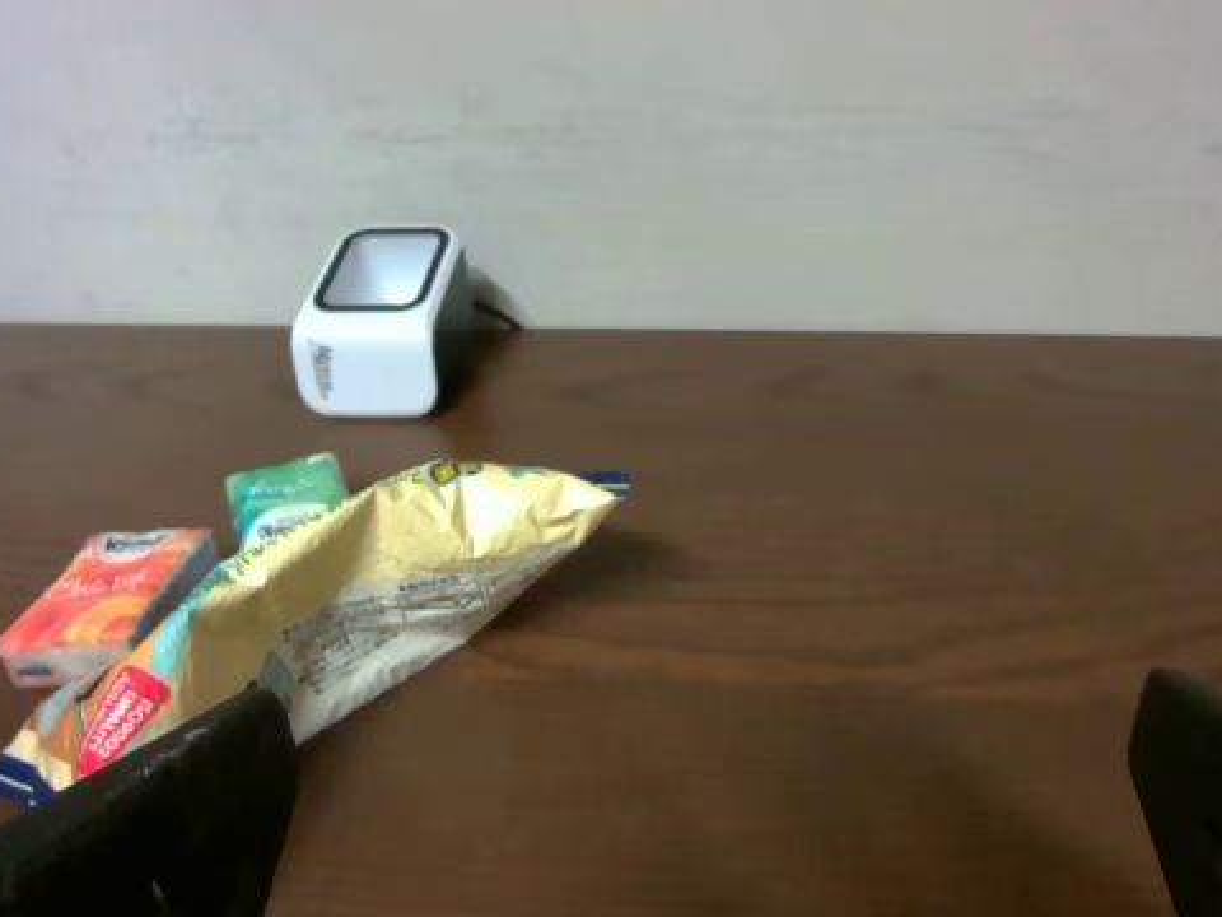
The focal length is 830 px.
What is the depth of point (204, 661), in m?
0.243
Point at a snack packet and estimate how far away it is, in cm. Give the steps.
Pixel: (322, 615)
Opposite edges: (21, 799), (556, 472)
Size in pixels = √((556 − 21)² + (799 − 472)²) = 627 px
Physical size ≈ 20.8 cm
Distance = focal length × physical size ÷ size in pixels = 830 × 20.8 ÷ 627 = 27.5 cm
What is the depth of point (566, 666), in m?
0.330
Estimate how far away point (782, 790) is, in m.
0.278
